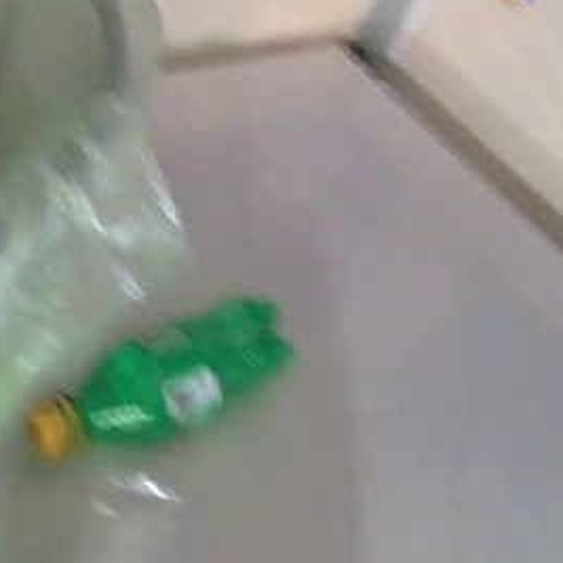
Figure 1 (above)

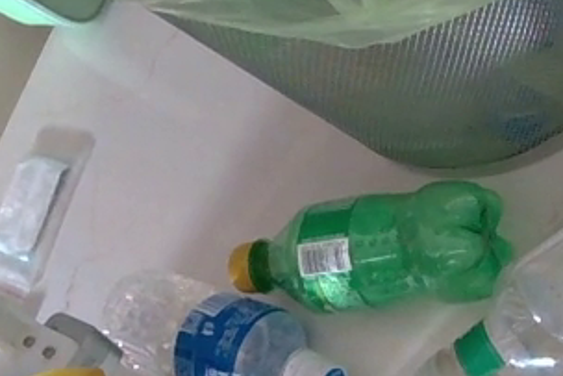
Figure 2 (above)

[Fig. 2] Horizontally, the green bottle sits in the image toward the right.
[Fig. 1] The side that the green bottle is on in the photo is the left.
